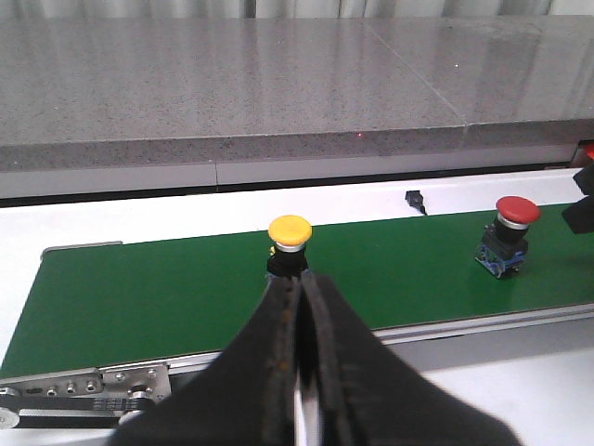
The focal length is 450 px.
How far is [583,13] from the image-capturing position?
128.0cm

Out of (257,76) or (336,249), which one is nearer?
(336,249)

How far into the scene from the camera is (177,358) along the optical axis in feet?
1.216

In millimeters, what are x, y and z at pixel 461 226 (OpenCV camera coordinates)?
(185, 27, 514)

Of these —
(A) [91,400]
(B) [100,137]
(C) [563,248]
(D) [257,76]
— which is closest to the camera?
(A) [91,400]

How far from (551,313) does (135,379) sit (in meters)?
0.368

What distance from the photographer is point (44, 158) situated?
60.4cm

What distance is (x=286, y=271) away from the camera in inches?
15.44

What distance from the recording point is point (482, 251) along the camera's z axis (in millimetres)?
460

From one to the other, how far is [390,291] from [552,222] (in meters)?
0.232

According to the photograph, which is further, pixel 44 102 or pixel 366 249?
pixel 44 102

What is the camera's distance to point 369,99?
736 mm

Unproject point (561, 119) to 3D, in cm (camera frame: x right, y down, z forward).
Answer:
(40.1, -12.6, 69.6)

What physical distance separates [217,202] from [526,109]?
0.501m

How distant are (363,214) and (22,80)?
0.600 meters

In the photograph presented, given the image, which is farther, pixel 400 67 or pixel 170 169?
pixel 400 67

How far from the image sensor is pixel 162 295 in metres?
0.423

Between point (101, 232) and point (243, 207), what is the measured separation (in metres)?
0.189

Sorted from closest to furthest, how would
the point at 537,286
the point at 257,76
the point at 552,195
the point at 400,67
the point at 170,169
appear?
the point at 537,286 < the point at 170,169 < the point at 552,195 < the point at 257,76 < the point at 400,67

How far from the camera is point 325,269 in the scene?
1.491 ft

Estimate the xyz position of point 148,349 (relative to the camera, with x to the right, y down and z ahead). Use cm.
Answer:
(-12.2, 12.0, 37.4)

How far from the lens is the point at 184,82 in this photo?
773mm

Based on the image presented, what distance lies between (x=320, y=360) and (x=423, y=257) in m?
0.410
